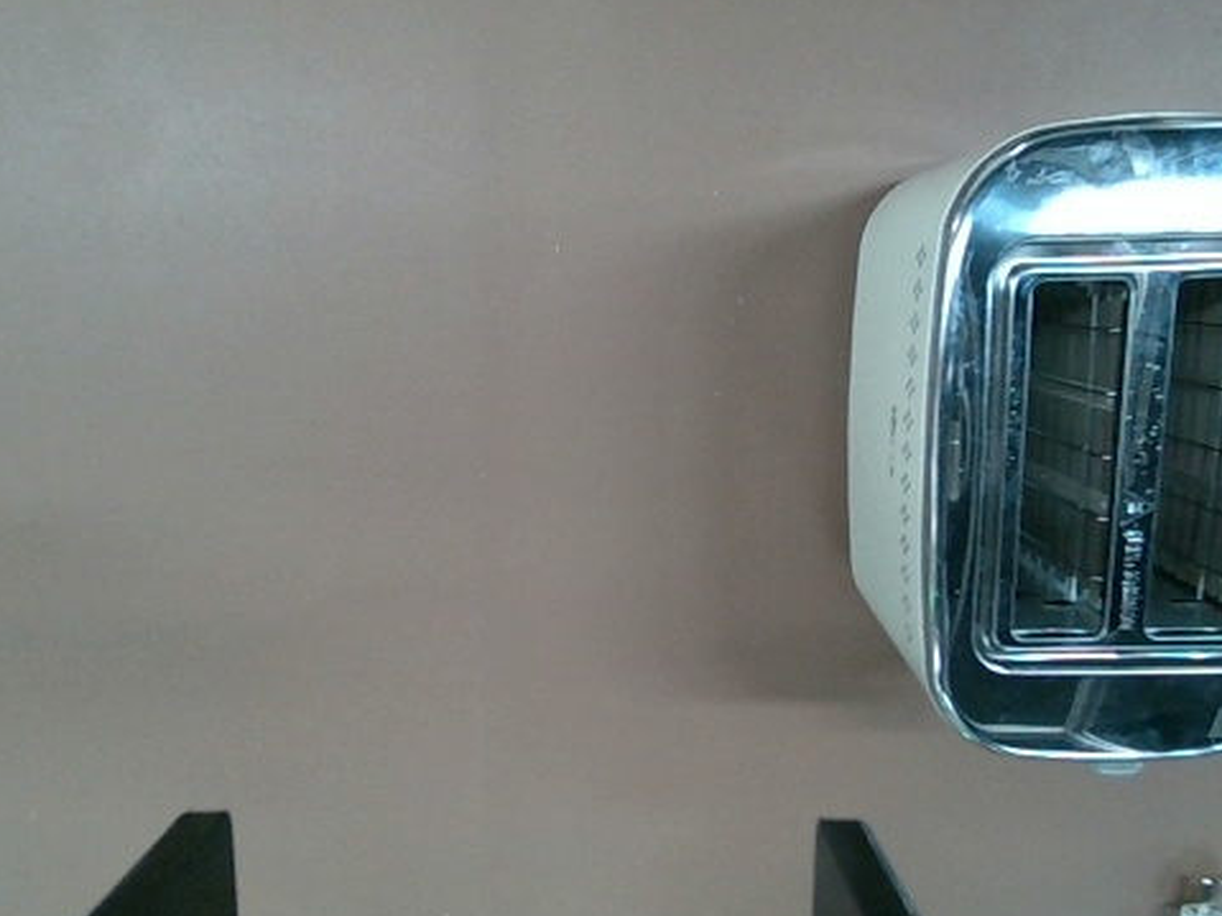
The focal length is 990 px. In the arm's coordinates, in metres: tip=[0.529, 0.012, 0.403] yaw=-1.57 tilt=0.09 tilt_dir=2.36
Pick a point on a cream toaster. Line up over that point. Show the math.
Cream toaster: pixel (1116, 437)
Spot straight below the gripper: (615, 458)
Gap right in the image ≈ 0.202 m
Gap up in the image ≈ 0.033 m
Image right, in the arm's axes = (cos(yaw), sin(yaw)) = (cos(-1.57), sin(-1.57)) = (0.001, -1.000)
Image up, in the arm's axes = (-sin(yaw), cos(yaw)) = (1.000, 0.001)
Move = gap right * image right + gap up * image up = 0.202 * (0.001, -1.000) + 0.033 * (1.000, 0.001) = (0.033, -0.202) m
Target = tip + move = (0.529, 0.012) + (0.033, -0.202) = (0.562, -0.190) m
Distance to move = sqrt(0.033^2 + (-0.202)^2) = 0.205 m
Lined up to begin with (within 0.02 m)? 0.205 >= 0.02, so no
